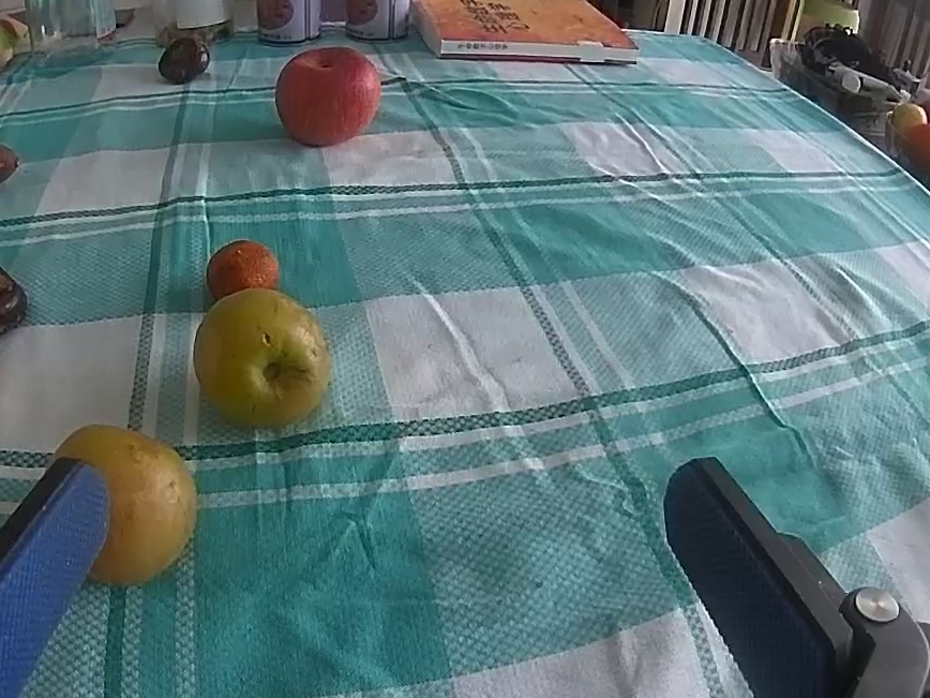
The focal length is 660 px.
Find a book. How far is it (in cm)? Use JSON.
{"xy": [524, 26], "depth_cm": 60.2}
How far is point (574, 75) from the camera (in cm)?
56.2
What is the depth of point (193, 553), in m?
0.191
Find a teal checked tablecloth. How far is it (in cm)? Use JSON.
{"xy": [481, 351], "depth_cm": 27.5}
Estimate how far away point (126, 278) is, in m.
0.304
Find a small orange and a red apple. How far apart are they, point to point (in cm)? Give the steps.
Small orange: at (242, 270), depth ≈ 28.0 cm
Red apple: at (328, 95), depth ≈ 39.7 cm
Gap across the image ≈ 11.1 cm
Depth gap = 39.7 - 28.0 = 11.7 cm
Distance = √(gap across the image² + depth gap²) = √(11.1² + 11.7²) = 16.1 cm
